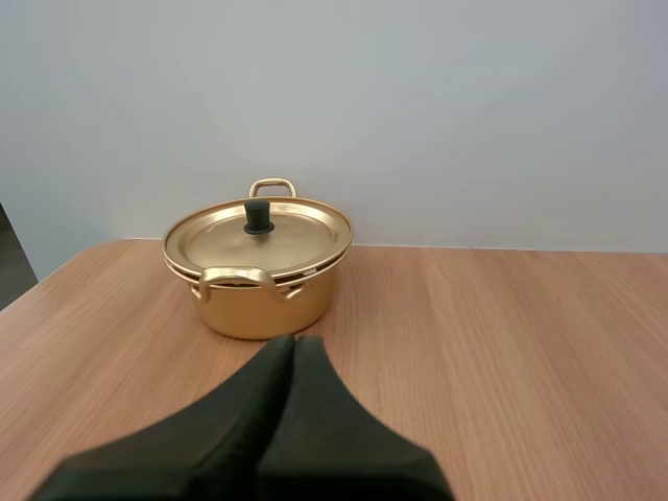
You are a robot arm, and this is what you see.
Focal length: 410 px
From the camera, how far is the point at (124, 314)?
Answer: 38.8 centimeters
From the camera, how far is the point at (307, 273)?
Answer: 31.7 centimeters
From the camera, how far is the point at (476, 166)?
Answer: 45.3 centimeters
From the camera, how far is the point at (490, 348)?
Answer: 34.1 centimeters
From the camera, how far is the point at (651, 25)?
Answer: 37.7 centimeters
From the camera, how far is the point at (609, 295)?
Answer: 40.6 centimeters
